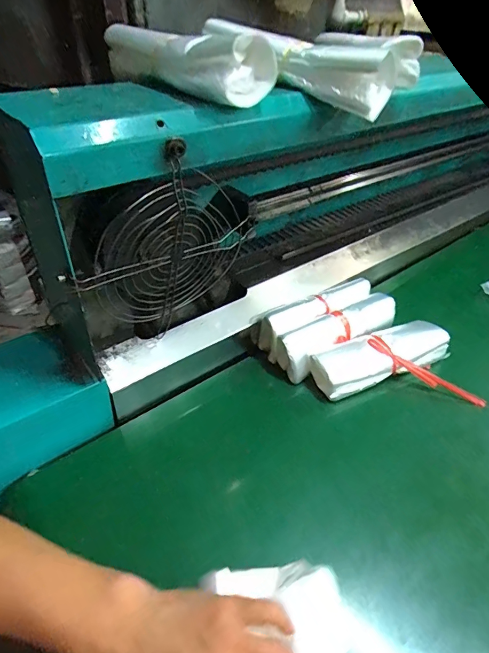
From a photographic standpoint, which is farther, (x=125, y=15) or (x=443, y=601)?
(x=125, y=15)

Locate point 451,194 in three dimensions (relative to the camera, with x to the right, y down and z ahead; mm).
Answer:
(422, -269, 840)

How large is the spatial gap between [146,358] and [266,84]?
0.318 metres

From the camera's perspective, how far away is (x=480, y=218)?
0.867 m

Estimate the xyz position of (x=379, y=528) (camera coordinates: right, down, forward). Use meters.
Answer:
(0.140, 0.210, 0.430)

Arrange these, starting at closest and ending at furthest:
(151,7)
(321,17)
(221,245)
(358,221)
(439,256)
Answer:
(221,245) < (358,221) < (439,256) < (151,7) < (321,17)

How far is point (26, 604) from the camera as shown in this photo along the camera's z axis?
0.851ft

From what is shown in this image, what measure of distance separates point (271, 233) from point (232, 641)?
17.04 inches

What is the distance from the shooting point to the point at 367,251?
0.705 meters

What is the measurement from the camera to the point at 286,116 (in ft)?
1.338

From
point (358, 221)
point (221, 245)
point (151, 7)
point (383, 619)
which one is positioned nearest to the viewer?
point (383, 619)

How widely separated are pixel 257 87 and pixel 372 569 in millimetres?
460

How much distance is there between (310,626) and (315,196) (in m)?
0.467

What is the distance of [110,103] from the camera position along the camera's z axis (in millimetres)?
382

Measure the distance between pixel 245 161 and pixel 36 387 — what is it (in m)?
0.325

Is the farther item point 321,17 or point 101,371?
point 321,17

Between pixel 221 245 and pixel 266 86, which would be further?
pixel 221 245

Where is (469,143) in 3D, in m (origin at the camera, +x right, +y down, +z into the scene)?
(0.388, -0.316, 0.713)

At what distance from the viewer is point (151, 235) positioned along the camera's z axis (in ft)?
1.228

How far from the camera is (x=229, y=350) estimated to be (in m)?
0.586

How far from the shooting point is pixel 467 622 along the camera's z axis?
0.358 meters

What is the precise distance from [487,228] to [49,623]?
96.0cm

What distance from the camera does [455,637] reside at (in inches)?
13.82
